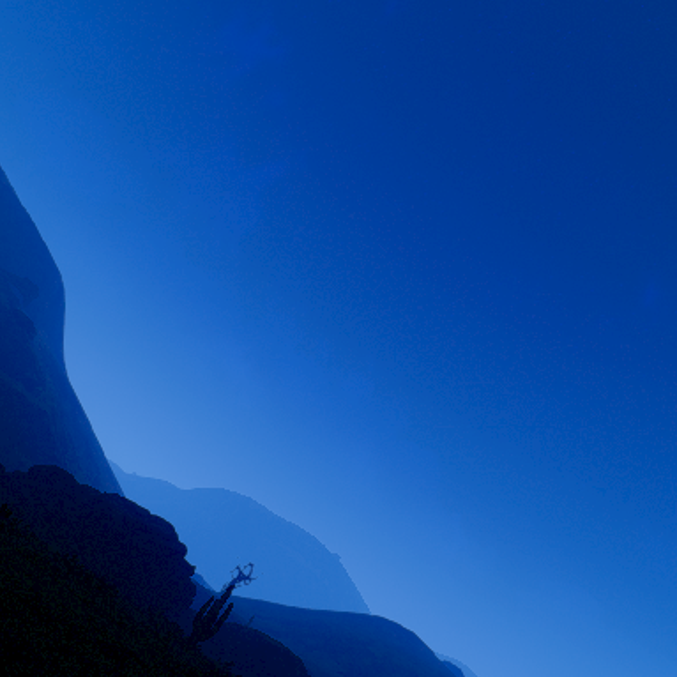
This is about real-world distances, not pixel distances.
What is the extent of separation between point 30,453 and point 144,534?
1485 inches

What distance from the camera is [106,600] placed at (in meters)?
16.5

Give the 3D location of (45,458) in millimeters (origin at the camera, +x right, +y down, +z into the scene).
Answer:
(-34821, 14377, 69413)

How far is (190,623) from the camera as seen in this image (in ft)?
148

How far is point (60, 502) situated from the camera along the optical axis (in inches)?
1452

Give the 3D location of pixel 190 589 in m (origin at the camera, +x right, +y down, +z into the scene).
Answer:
(-10.48, 17.98, 41.29)

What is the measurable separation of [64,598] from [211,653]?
34.7 m

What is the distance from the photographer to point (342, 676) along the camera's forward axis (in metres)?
71.3

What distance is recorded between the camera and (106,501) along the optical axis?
37950 mm

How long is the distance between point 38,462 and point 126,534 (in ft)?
127

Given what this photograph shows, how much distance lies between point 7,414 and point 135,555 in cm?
3953

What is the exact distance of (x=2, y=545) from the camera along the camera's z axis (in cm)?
1235

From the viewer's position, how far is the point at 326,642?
3149 inches

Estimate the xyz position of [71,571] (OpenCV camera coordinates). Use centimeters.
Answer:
(-815, 718, 1789)

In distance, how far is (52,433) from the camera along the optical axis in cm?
7388

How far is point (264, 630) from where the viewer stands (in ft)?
259
